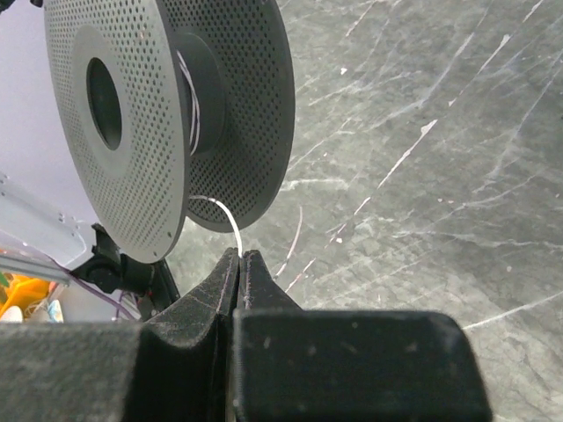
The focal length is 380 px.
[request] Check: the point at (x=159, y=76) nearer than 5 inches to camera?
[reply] nope
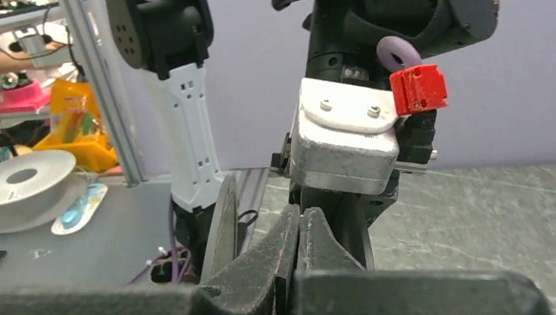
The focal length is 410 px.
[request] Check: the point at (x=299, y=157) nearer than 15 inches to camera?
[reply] yep
